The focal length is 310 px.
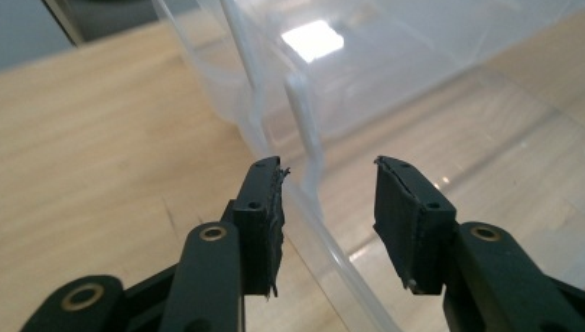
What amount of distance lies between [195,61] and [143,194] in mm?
176

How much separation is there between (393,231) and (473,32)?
1.362 ft

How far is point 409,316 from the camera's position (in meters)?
0.212

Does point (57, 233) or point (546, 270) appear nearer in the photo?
point (546, 270)

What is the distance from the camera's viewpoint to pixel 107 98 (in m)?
0.336

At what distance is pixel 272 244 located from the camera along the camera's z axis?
81 mm

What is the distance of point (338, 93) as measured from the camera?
0.337m

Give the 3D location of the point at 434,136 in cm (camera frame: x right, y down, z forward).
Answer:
(13.7, -2.9, 30.0)

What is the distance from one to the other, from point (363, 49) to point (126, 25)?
144.5 cm

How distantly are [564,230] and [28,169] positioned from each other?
1.508 feet

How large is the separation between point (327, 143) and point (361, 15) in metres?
0.227

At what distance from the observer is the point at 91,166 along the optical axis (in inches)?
11.29

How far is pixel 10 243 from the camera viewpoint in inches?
9.70

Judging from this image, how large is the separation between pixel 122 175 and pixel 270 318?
0.181 metres

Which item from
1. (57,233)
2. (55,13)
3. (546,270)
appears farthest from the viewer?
(55,13)

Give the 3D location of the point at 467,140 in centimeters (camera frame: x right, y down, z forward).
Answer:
(16.8, -2.4, 29.7)

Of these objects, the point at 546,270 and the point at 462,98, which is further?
the point at 462,98

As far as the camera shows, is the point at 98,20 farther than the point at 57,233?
Yes

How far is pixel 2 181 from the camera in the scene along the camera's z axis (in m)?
0.278

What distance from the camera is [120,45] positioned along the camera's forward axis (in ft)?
1.272

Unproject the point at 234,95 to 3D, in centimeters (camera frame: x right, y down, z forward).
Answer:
(-6.1, -7.5, 33.4)

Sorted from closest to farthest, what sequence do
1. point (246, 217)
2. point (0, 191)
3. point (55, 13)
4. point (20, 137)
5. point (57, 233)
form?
point (246, 217), point (57, 233), point (0, 191), point (20, 137), point (55, 13)

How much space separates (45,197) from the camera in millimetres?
269
